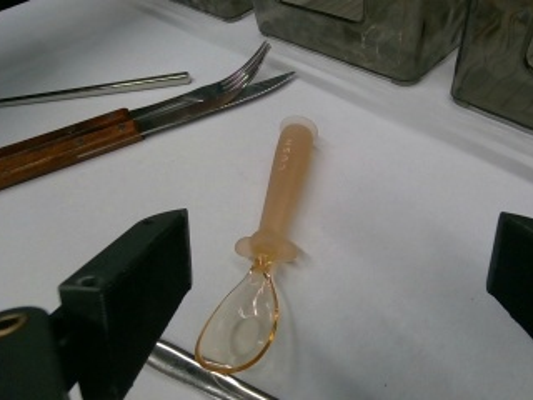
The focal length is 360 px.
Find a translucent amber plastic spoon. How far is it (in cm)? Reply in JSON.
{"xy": [235, 339], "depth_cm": 13.7}
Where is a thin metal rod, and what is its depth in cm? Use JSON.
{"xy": [179, 79], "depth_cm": 26.7}
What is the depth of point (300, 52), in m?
0.266
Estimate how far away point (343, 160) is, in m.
0.191
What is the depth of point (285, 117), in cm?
22.2
